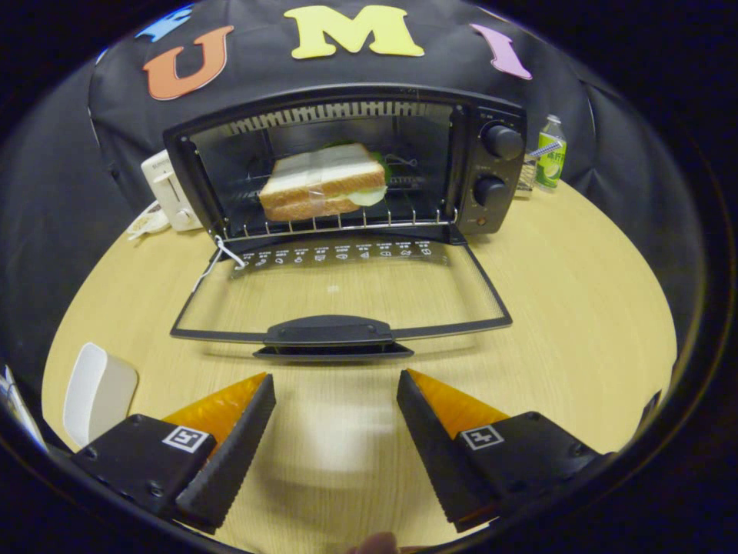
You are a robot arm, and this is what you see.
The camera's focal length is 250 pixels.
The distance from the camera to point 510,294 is 22.5 cm.
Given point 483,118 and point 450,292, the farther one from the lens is point 450,292.
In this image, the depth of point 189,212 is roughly 28.8 cm.
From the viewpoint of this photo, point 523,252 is 26.8 cm away.
